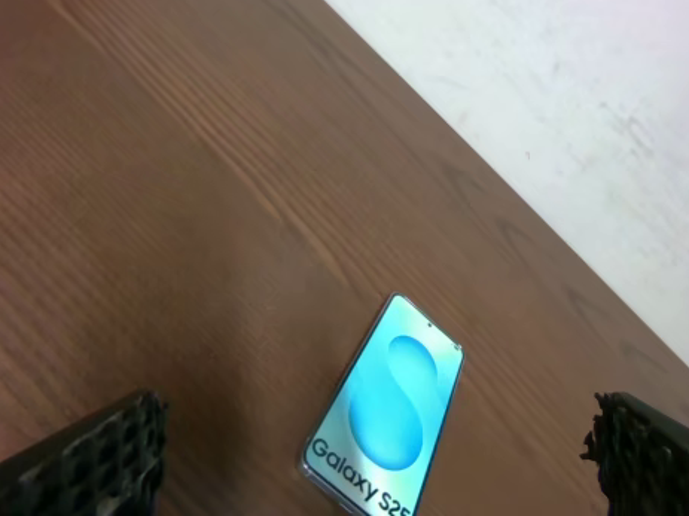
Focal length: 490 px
The phone @ (372, 440) is the target. How far do I shift sideways and vertically to align? Tell me briefly.
Move 0.3 cm left and 13.4 cm down to align with the phone @ (372, 440).
How far is the phone @ (372, 440) from me, looking through this camera? Tell me briefly.
Depth: 25.8 cm.
